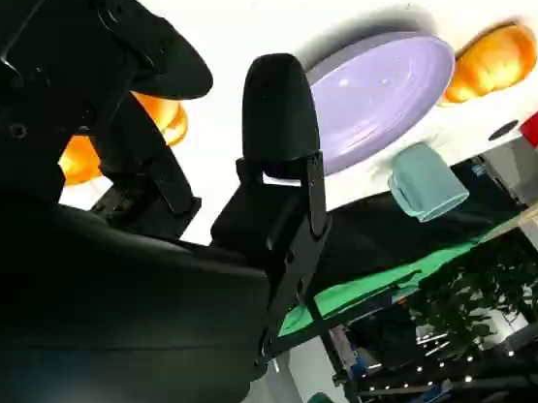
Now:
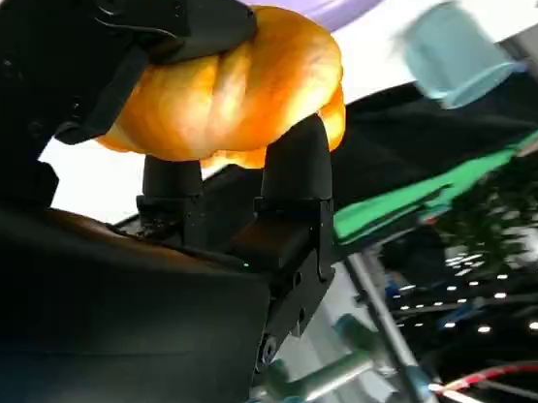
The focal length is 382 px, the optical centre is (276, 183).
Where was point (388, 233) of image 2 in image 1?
[363, 312]
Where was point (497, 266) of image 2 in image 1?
[464, 348]
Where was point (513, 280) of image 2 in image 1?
[479, 363]
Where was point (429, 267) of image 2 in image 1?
[397, 346]
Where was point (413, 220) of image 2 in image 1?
[385, 299]
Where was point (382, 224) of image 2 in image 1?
[358, 302]
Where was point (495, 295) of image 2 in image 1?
[463, 379]
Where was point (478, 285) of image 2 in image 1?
[445, 366]
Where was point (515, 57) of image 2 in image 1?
[478, 163]
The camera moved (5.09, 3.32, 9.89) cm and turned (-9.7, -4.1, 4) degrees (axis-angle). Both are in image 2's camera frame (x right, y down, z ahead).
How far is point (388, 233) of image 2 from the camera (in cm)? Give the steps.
In image 1: (363, 312)
Lens distortion: small
Corrected for the turn = (363, 312) rotated by (9.7, 4.1, -4) degrees = (395, 238)
Parallax in x = 395 - 388 = 7 px, too small to triangulate
Estimated depth ~ 145.0 cm
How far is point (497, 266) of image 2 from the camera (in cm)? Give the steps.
In image 1: (464, 348)
Lens distortion: small
Corrected for the turn = (464, 348) rotated by (9.7, 4.1, -4) degrees = (497, 267)
Parallax in y = 267 - 266 = 1 px, too small to triangulate
Estimated depth ~ 403.8 cm
